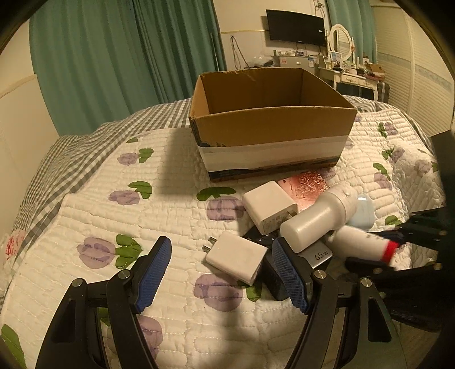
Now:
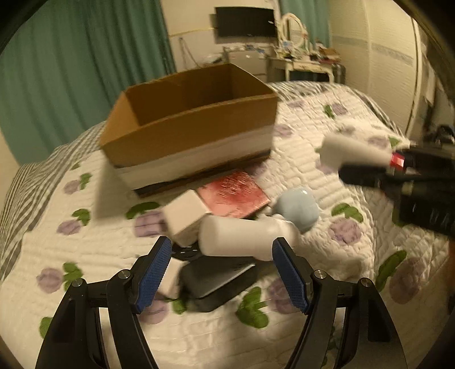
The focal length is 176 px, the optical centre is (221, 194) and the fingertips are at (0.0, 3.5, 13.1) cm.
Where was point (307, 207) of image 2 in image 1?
[368, 213]
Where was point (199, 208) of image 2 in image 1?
[285, 198]
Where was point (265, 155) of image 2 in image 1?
[334, 161]
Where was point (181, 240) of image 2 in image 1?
[264, 227]
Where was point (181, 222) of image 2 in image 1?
[267, 209]
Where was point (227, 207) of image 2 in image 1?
[305, 202]
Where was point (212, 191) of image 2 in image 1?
[291, 185]
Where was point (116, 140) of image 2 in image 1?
[206, 117]
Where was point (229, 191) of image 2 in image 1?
[306, 188]
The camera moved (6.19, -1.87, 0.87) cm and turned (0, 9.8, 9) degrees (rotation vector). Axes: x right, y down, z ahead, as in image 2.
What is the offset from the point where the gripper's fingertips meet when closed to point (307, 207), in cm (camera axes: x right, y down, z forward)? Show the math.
Same point in image 1: (368, 213)
Lens distortion: too large to triangulate
Depth ≈ 17.7 cm
Right of the camera ≈ 9.6 cm
Down from the camera ≈ 1.5 cm
From the fingertips = (right, down, depth) - fingertips = (9.6, 1.5, 17.7) - (0.0, 3.5, 13.1) = (9.6, -2.0, 4.6) cm
Between the fingers? no
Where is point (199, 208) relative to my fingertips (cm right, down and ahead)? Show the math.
Same point in image 1: (285, 198)
Lens distortion: small
Without the rotation = (285, 198) rotated by (0, -9.8, -9) degrees = (253, 191)
Shift in x = 253 - 199 = 54 px
Pixels from centre = 253 - 221 = 32 px
Depth = (focal length × move right - pixels from centre × move ahead) / shift = (176 × 6.19 - 32 × 0.87) / 54 = (1089.44 - 27.84) / 54 = 1061.6 / 54 = 19.7 cm
Right of the camera = (x - centre x) × depth / focal length = (199 - 221) × 19.7 / 176 = -2.5 cm
Down from the camera = (y - centre y) × depth / focal length = (208 - 194) × 19.7 / 176 = 1.6 cm
From the fingertips = (right, down, depth) - fingertips = (-2.5, 1.6, 19.7) - (0.0, 3.5, 13.1) = (-2.5, -1.9, 6.6) cm
Between the fingers? no
